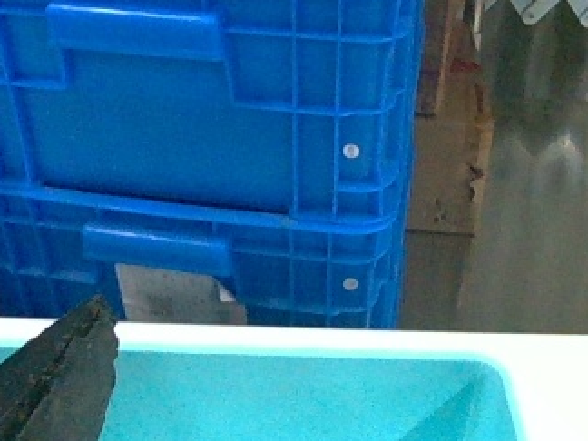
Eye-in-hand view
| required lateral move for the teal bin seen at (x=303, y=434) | left |
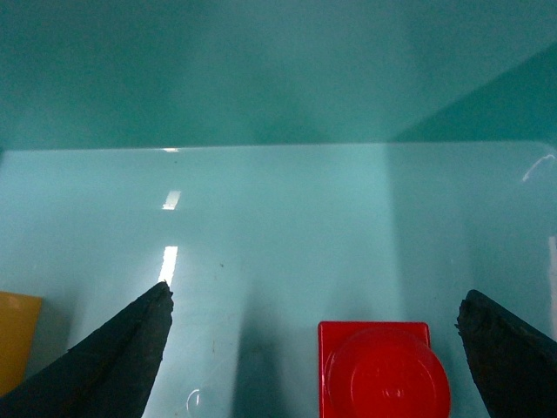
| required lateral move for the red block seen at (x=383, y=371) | right |
